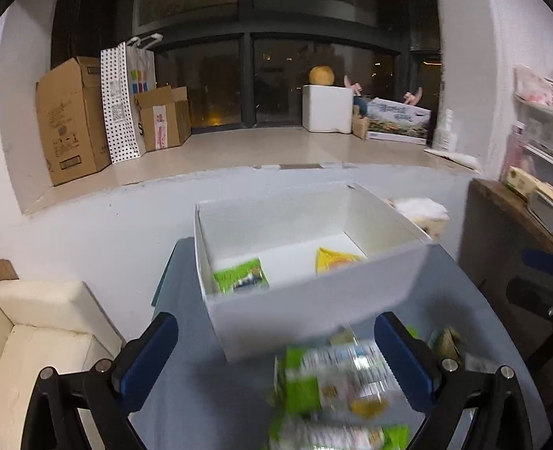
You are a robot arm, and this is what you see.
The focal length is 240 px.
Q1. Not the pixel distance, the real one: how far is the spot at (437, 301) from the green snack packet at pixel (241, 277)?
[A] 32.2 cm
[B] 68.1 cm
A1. [A] 32.2 cm

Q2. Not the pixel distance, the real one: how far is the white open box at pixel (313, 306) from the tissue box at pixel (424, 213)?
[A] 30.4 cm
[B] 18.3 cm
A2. [A] 30.4 cm

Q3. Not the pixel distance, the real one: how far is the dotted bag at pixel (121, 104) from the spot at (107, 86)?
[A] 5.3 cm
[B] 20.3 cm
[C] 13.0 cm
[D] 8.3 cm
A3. [D] 8.3 cm

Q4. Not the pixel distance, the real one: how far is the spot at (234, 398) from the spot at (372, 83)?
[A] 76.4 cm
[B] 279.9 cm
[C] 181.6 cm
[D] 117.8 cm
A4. [D] 117.8 cm

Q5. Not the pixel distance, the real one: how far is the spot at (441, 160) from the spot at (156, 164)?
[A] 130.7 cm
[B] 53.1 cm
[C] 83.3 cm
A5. [C] 83.3 cm

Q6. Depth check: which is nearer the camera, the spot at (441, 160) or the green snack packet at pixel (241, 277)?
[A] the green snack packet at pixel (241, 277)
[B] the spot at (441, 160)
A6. [A] the green snack packet at pixel (241, 277)

